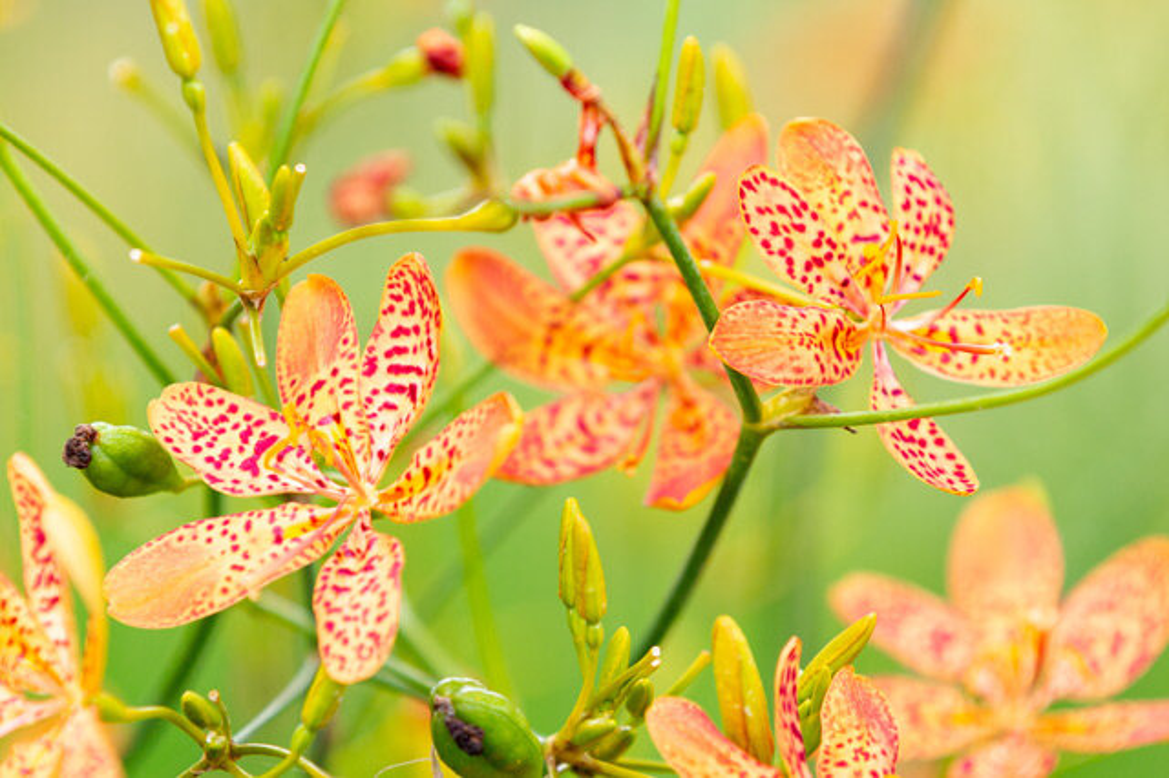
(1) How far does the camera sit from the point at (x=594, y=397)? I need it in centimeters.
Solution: About 30.7 cm
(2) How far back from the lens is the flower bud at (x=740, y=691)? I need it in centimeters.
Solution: About 24.3 cm
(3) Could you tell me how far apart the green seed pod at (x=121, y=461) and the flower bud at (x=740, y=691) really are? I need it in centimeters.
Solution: About 7.6 cm
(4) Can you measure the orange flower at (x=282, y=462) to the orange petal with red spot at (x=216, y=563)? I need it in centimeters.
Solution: About 2.2 cm
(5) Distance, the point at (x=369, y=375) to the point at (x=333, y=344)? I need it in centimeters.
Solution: About 0.8 cm
